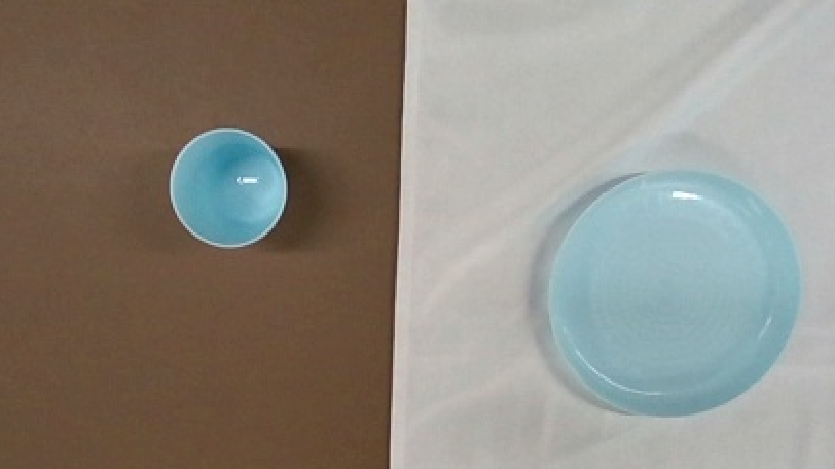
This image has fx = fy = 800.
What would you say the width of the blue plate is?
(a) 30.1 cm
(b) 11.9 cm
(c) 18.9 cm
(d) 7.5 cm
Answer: c
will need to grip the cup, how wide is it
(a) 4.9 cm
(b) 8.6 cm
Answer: b
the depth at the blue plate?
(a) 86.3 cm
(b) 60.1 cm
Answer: b
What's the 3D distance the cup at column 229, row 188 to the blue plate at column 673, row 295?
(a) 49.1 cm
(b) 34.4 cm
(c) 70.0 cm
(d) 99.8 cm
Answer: b
